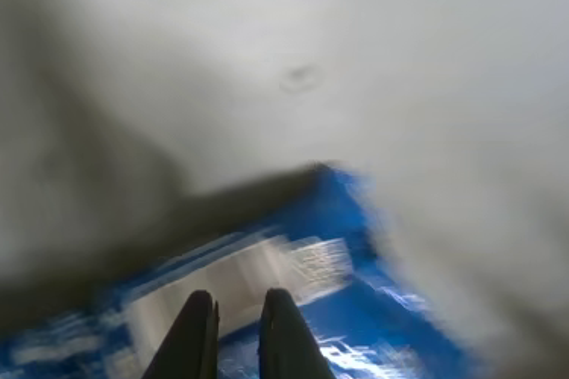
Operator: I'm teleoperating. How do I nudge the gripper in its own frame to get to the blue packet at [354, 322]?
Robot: Right 1.3 in; down 1.0 in; forward 0.9 in.
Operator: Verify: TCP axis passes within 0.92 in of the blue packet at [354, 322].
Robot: No.
